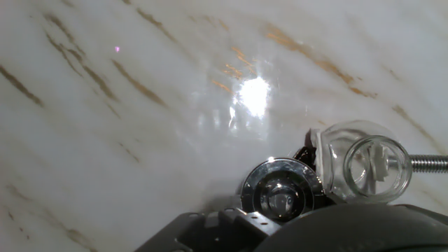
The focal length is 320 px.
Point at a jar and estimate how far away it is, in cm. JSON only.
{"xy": [362, 161], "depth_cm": 31.5}
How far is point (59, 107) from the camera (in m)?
0.324
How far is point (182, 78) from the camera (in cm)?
32.4
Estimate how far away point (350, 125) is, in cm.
31.4
